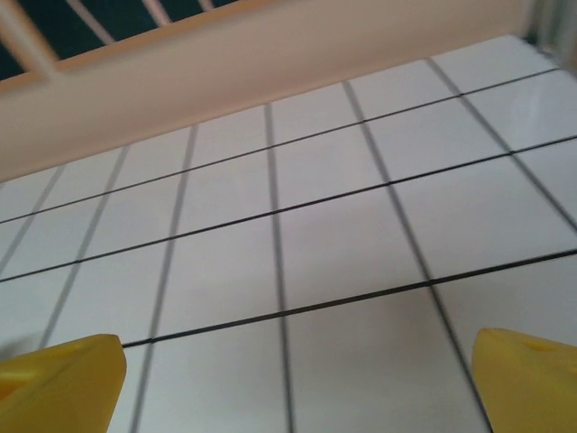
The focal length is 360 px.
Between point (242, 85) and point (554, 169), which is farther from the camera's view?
point (242, 85)

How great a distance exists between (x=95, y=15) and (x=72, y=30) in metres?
0.034

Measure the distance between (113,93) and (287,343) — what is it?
40.9 centimetres

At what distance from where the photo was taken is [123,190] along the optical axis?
40.6cm

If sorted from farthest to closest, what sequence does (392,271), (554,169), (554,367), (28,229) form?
(28,229) → (554,169) → (392,271) → (554,367)

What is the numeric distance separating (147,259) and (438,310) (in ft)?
0.794

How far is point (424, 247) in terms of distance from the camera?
0.823 ft

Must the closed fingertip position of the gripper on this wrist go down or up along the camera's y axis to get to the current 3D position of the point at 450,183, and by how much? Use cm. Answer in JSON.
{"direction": "up", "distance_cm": 6.4}

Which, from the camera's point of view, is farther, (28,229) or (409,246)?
(28,229)

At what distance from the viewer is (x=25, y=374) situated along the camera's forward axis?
7.1 centimetres

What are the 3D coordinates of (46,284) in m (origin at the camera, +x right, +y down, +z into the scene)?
(-0.228, 0.061, 0.332)

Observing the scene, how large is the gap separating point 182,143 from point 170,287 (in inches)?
8.53

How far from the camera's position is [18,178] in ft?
1.647

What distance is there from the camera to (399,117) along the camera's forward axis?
359 mm

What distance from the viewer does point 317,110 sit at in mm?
410

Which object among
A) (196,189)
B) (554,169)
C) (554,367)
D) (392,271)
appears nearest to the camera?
(554,367)

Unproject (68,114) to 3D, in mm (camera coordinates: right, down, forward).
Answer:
(-299, -144, 480)

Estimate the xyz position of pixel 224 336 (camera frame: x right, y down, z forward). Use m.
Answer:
(-0.044, 0.080, 0.246)

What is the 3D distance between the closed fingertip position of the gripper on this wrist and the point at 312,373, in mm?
133

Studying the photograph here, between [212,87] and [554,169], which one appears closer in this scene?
[554,169]

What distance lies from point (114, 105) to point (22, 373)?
0.479m

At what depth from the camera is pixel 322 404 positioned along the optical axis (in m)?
0.200

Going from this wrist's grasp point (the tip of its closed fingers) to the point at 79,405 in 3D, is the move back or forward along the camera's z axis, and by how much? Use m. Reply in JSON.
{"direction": "back", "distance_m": 0.017}

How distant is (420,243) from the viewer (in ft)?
0.835

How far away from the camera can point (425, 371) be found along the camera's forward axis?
19.7 centimetres

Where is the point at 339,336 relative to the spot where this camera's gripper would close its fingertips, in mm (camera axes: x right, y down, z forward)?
(30, 39, 130)

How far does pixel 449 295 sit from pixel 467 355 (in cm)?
3.9
